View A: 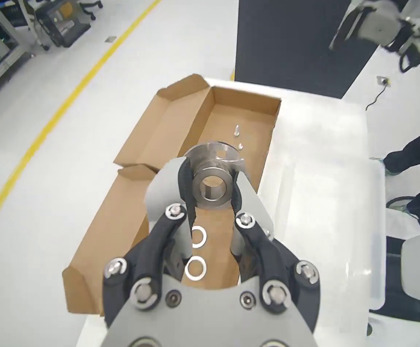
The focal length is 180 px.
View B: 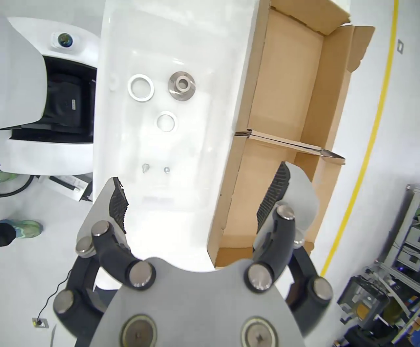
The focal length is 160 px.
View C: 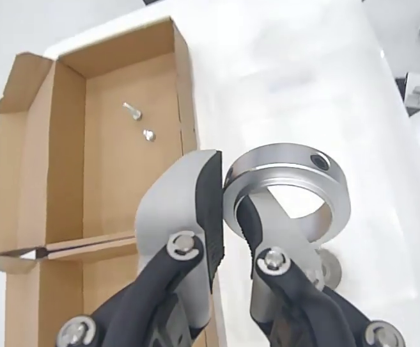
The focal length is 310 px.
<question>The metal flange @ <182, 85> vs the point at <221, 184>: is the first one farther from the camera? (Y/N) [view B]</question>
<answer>N</answer>
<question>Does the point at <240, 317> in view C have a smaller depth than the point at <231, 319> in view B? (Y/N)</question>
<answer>N</answer>
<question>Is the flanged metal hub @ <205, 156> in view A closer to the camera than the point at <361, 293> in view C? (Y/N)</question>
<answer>Y</answer>
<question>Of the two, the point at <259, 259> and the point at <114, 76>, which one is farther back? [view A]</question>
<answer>the point at <114, 76></answer>
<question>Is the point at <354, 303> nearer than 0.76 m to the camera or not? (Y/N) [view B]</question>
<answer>N</answer>
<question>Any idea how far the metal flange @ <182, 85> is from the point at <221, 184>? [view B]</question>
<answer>approx. 0.243 m</answer>
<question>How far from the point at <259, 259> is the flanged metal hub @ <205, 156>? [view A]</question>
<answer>approx. 0.077 m</answer>
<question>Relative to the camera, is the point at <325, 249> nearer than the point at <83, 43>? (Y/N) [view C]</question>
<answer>Y</answer>
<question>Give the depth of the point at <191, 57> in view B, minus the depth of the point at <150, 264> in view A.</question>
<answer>0.256 m</answer>
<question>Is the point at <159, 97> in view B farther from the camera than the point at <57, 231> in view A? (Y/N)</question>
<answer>N</answer>
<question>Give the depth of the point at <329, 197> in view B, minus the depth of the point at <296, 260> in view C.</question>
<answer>0.465 m</answer>
